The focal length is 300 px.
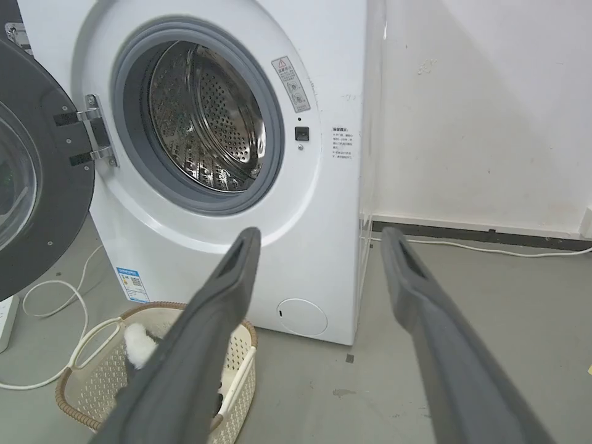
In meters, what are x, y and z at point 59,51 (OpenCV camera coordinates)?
(-0.413, -0.298, 0.530)

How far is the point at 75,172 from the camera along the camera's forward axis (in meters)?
0.574

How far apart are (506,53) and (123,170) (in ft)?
3.146

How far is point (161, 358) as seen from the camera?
0.068 metres

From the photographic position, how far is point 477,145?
0.862 metres

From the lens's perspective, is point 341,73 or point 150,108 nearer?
point 341,73

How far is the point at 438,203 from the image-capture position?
983mm

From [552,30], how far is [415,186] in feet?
1.707

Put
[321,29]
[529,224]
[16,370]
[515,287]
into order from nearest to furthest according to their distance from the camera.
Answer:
[321,29] < [16,370] < [515,287] < [529,224]

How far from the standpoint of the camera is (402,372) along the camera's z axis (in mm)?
625

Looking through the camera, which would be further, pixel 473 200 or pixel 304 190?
pixel 473 200

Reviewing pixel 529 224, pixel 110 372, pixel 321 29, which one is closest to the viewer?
pixel 321 29

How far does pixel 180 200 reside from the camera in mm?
629

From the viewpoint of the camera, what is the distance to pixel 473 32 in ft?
2.412

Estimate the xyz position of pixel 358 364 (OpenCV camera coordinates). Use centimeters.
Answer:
(13.6, 30.7, 65.2)

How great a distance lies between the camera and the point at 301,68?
0.431 metres

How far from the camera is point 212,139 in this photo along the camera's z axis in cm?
90.4

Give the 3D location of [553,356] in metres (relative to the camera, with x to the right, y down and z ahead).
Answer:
(0.559, 0.293, 0.615)

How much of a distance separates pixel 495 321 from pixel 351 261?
458mm

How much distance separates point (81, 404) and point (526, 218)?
3.947ft

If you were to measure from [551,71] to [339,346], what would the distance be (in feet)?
2.870

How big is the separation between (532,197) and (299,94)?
0.847 m

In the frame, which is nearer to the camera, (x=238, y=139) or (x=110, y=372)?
(x=110, y=372)
